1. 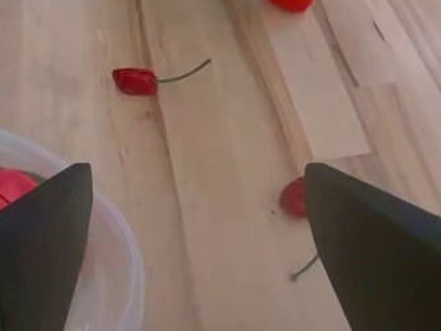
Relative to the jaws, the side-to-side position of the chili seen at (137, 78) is 1.1 inches to the left.
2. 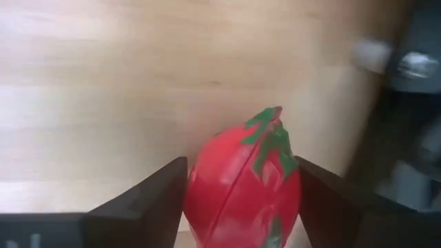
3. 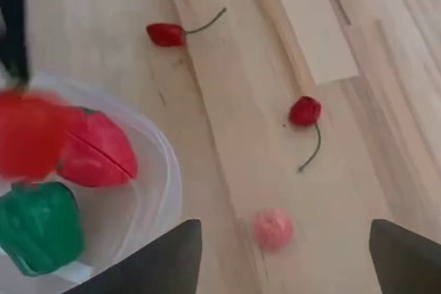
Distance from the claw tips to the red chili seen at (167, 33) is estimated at 9.1 inches.
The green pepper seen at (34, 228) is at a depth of 7.3 inches.
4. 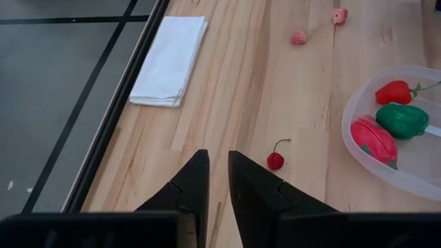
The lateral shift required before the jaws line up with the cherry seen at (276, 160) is 4.5 inches to the right.
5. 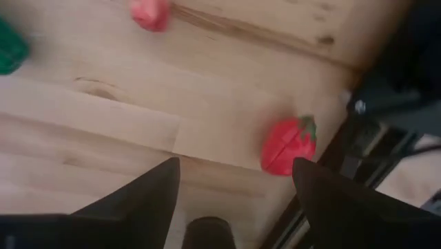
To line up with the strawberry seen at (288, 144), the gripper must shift right.
